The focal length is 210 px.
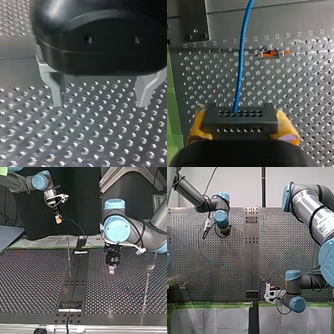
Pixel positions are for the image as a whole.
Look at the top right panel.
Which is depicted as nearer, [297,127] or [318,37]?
[318,37]

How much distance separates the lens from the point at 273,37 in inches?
15.76

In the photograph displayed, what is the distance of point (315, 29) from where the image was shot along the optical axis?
39.6cm

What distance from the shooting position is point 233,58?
0.410 m

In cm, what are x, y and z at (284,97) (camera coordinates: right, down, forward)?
(6.7, 2.8, 41.9)

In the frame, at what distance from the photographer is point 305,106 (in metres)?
0.420

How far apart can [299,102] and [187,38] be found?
0.252 m

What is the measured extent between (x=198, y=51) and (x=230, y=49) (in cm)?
6.4

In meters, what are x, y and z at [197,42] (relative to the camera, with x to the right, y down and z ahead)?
(-0.104, -0.081, 0.406)

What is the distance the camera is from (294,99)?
0.418 m

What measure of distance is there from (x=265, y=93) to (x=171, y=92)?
19.4 centimetres

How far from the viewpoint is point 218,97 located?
42.4cm

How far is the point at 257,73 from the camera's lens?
1.365ft

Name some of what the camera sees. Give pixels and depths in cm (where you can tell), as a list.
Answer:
- small orange-and-metal clip (271, 53): 25.1 cm
- grey connector (261, 54): 24.5 cm
- blue cable (240, 66)

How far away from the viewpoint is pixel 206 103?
16.80 inches

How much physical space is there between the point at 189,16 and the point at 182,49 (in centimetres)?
6.4

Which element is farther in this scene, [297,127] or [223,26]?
[297,127]
